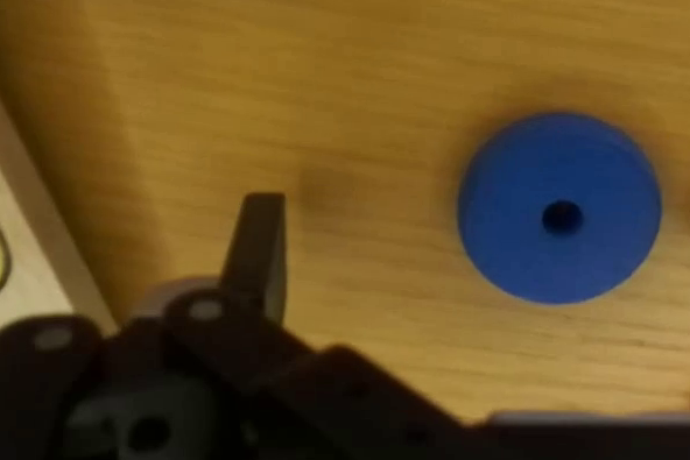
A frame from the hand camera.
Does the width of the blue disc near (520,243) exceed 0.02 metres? yep
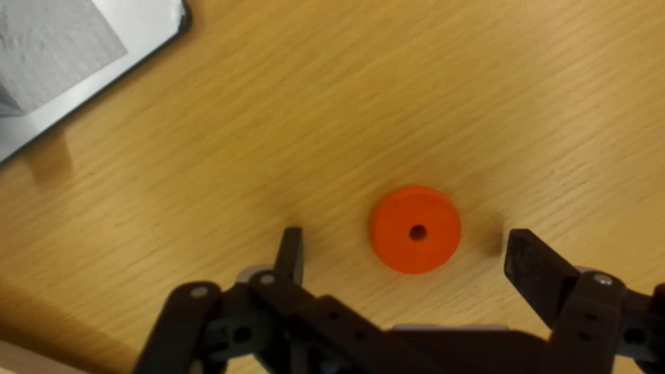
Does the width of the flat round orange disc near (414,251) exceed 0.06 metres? nope
